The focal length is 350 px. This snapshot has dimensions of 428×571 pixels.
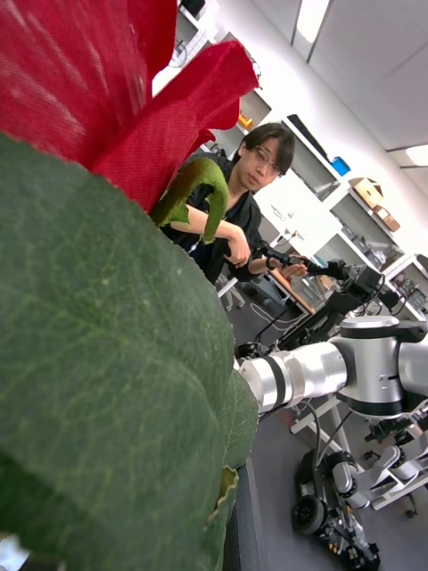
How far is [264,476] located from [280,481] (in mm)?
149

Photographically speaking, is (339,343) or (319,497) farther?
(319,497)

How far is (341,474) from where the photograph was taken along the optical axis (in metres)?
2.193

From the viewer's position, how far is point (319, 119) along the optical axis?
508.6 centimetres

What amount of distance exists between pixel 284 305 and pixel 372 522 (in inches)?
103.66

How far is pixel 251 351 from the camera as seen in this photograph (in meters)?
1.163

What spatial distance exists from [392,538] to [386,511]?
0.283 m

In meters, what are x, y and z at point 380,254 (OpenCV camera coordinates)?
(2.432, -0.449, 5.037)

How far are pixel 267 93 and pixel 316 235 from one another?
308.7cm

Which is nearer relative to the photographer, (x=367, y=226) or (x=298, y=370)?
(x=298, y=370)

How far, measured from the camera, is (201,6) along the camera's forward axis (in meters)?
4.619

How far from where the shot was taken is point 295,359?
0.439 meters

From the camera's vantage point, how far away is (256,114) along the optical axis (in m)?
5.178

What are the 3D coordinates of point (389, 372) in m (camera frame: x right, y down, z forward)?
(0.216, 0.106, 0.423)

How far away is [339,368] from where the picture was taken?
446mm

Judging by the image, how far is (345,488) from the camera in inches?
83.29

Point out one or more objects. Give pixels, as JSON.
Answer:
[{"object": "leaf", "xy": [106, 375]}]

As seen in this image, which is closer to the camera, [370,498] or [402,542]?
[370,498]
